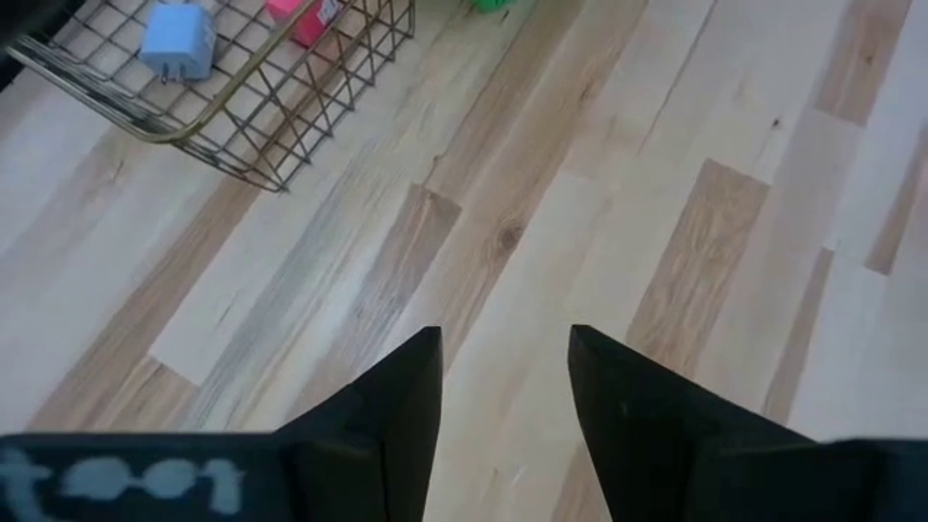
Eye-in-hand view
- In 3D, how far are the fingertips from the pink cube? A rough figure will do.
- About 33 centimetres straight-line.
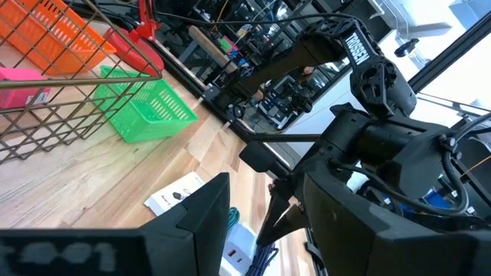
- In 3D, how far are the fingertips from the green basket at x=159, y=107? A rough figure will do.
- About 42 centimetres straight-line.
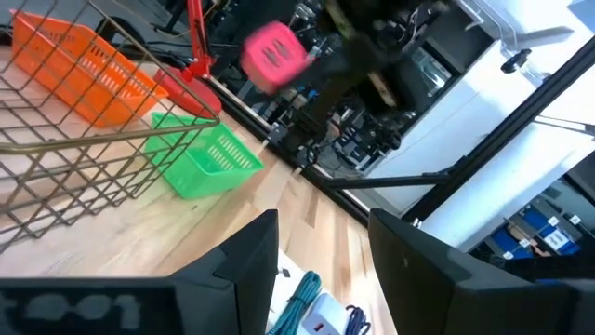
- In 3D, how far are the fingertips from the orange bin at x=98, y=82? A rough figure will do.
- About 35 centimetres straight-line.
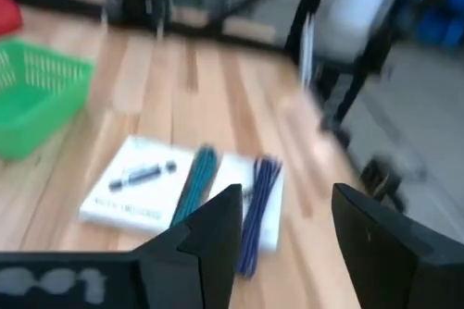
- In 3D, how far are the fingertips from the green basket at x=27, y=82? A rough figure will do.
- About 45 centimetres straight-line.
